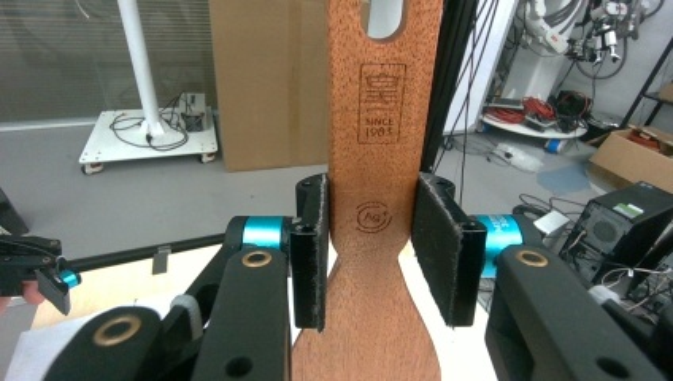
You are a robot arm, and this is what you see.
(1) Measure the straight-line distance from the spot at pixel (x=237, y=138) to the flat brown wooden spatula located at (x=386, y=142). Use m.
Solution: 1.82
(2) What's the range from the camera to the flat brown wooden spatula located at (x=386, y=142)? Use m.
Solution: 0.09
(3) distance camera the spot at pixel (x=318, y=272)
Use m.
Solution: 0.08
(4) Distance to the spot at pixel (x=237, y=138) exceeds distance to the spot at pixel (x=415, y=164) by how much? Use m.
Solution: 1.71
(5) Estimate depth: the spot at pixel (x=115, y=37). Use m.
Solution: 2.05
